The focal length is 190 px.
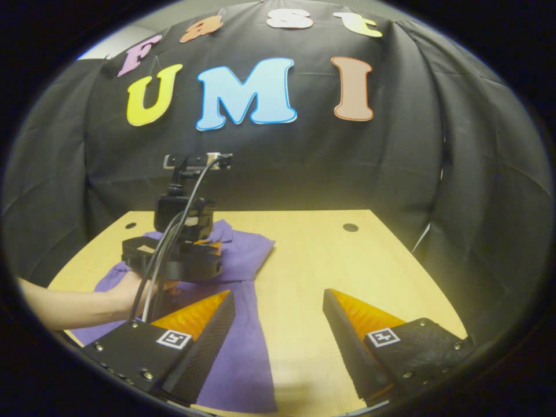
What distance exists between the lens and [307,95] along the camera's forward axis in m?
0.492

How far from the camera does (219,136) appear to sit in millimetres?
573

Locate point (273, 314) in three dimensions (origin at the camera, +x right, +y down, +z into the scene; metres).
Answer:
(-0.009, 0.210, 0.276)

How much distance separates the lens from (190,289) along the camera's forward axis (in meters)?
0.322

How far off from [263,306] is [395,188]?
631mm

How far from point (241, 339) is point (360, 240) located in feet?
1.359

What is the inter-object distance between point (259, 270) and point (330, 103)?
596 millimetres

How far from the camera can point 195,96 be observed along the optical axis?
0.507m

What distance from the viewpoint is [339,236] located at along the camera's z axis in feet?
1.679

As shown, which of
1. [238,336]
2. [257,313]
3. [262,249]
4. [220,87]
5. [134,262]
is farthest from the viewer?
[220,87]

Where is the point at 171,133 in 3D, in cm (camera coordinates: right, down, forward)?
(-39.8, -32.2, 56.4)

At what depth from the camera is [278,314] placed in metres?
0.275

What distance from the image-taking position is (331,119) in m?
0.534

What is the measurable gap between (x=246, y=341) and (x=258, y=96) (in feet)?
2.305

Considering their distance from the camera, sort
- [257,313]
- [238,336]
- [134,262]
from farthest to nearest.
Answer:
[257,313]
[238,336]
[134,262]

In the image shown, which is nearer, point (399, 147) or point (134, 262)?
point (134, 262)

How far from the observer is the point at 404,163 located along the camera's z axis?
54.8cm

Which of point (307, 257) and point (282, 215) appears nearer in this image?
point (307, 257)

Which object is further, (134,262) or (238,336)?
(238,336)

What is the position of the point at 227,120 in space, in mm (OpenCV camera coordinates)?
(-168, -335, 546)

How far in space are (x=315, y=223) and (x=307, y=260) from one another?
198 millimetres

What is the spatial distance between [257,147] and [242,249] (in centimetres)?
37.6

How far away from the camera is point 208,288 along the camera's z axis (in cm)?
32.6
